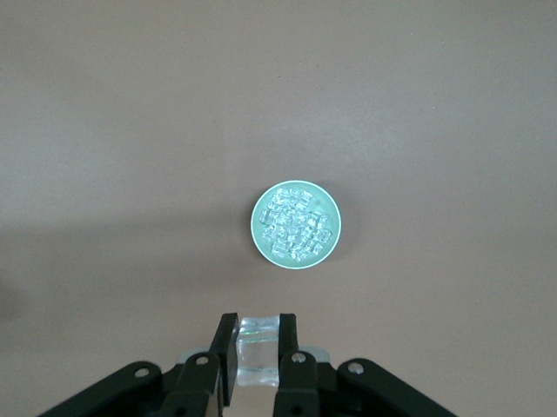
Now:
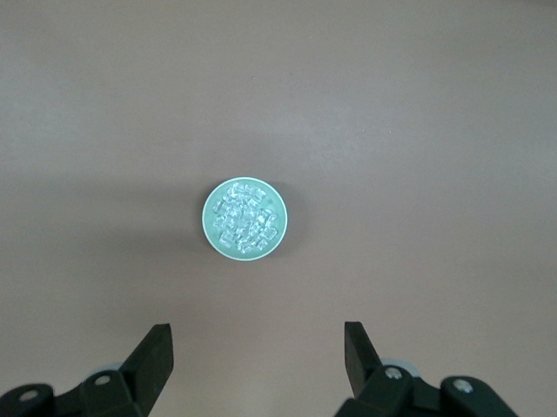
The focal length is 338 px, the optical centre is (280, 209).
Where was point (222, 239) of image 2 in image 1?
[274, 249]
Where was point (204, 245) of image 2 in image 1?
[257, 259]
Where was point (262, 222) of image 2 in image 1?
[313, 226]
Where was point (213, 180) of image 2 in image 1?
[255, 190]
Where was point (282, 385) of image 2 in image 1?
hidden
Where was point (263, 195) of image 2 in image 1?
[309, 196]
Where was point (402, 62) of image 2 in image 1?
[435, 31]
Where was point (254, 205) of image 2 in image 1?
[302, 209]
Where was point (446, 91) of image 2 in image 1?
[490, 52]
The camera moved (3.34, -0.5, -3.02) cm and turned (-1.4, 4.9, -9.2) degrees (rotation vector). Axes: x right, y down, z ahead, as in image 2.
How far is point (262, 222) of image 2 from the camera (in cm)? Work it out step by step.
In image 1: (313, 226)
Lens distortion: small
With the camera's turn undone = (313, 226) rotated by (1.4, -4.9, 9.2) degrees = (282, 220)
Parallax in x = 282 − 262 = 20 px
Pixels from centre = 282 − 280 = 2 px
Depth = (focal length × move right − pixels from centre × move ahead) / parallax = (338 × 3.34 − 2 × (-3.02)) / 20 = (1128.92 − (-6.04)) / 20 = 1134.96 / 20 = 56.7 cm
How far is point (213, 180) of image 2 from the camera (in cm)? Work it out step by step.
In image 1: (255, 190)
Lens distortion: small
With the camera's turn undone = (255, 190) rotated by (1.4, -4.9, 9.2) degrees = (230, 175)
Parallax in x = 230 − 213 = 17 px
Pixels from centre = 230 − 280 = -50 px
Depth = (focal length × move right − pixels from centre × move ahead) / parallax = (338 × 3.34 − (-50) × (-3.02)) / 17 = (1128.92 − 151) / 17 = 977.92 / 17 = 57.5 cm
